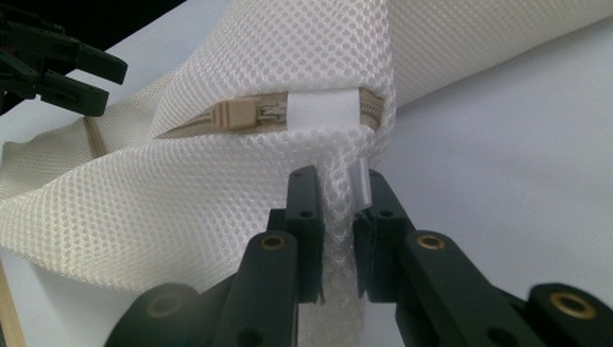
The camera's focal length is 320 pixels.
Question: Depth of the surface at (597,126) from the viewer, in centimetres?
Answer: 19.0 centimetres

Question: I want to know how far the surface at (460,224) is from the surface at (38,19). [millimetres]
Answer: 355 millimetres

